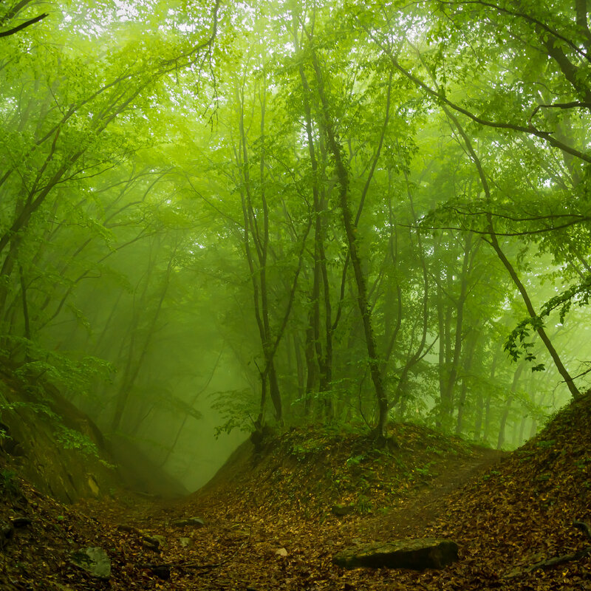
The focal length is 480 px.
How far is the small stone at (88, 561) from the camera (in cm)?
432.8
